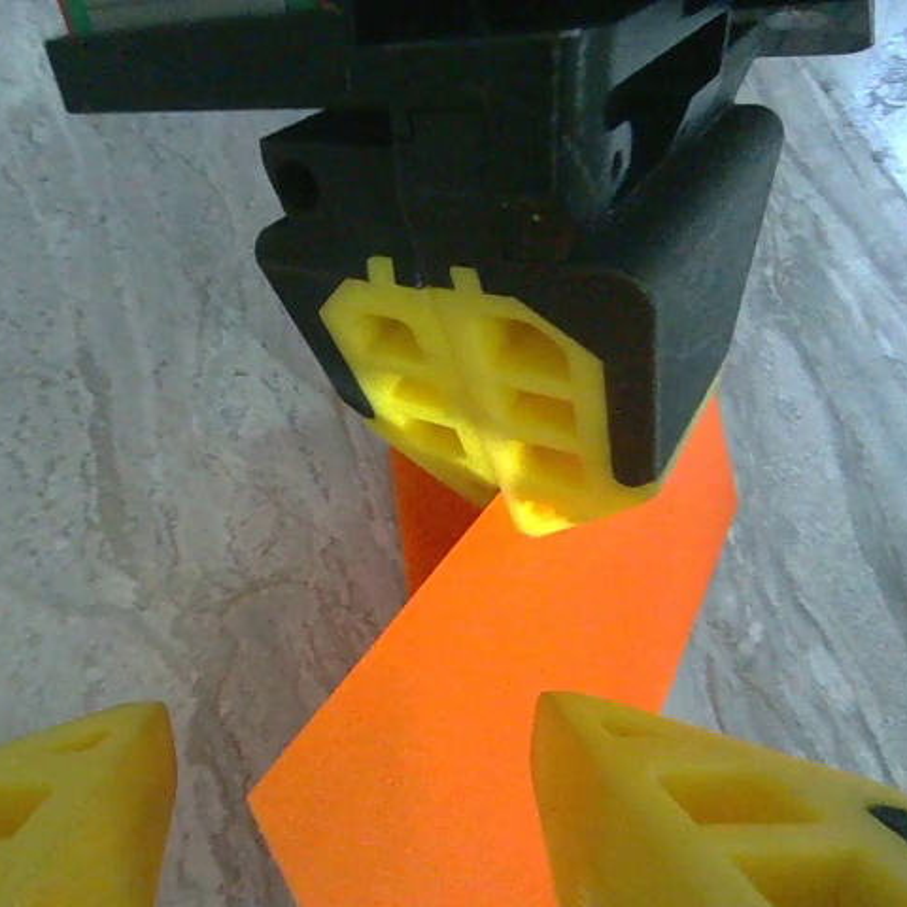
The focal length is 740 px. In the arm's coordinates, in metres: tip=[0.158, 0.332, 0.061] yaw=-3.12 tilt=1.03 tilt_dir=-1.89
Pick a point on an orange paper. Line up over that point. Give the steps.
Orange paper: at (395, 804)
Where the gripper would land: (353, 734)
Error right in the image ≈ 0.009 m
Error up in the image ≈ -0.008 m
Image right, in the arm's axes = (cos(yaw), sin(yaw)) = (cos(-3.12), sin(-3.12)) = (-1.000, -0.022)
Image up, in the arm's axes = (-sin(yaw), cos(yaw)) = (0.022, -1.000)
Move = error right * image right + error up * image up = 0.009 * (-1.000, -0.022) + (-0.008) * (0.022, -1.000) = (-0.009, 0.008) m
Goal = tip + move = (0.158, 0.332) + (-0.009, 0.008) = (0.149, 0.340) m
Length of the move = sqrt((-0.009)^2 + 0.008^2) = 0.012 m
Already lined up (within 0.02 m)? 0.012 < 0.02, so yes
